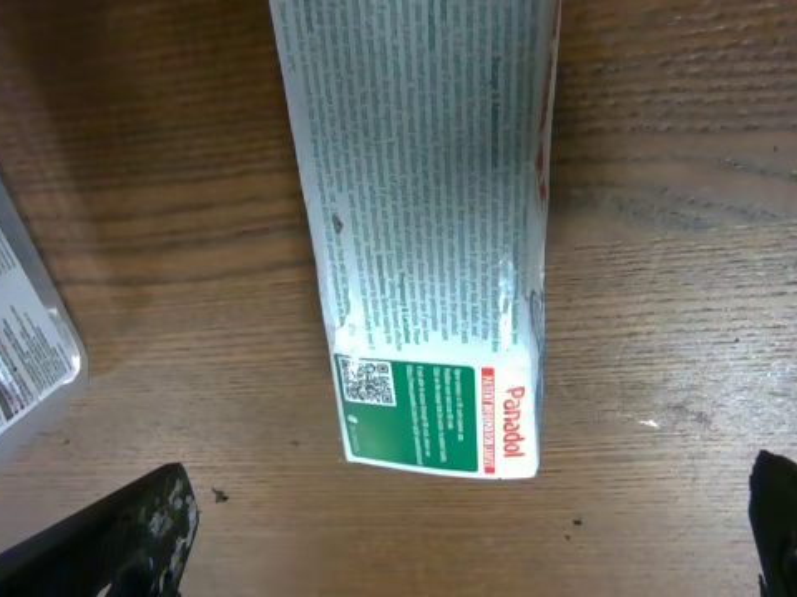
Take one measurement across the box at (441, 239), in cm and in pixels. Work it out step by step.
Physical span ≈ 4.9 cm
Edges: (312, 239), (545, 239)
Apparent span = 545 − 312 = 233 px
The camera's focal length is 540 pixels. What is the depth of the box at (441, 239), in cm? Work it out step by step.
Depth = focal length × physical span / apparent span = 540 × 4.9 / 233 = 11.4 cm
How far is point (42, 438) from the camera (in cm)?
19.0
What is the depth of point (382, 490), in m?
0.183
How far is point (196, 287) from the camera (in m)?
0.156
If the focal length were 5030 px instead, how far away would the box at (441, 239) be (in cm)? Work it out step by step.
Depth = focal length × physical span / apparent span = 5030 × 4.9 / 233 = 105.8 cm
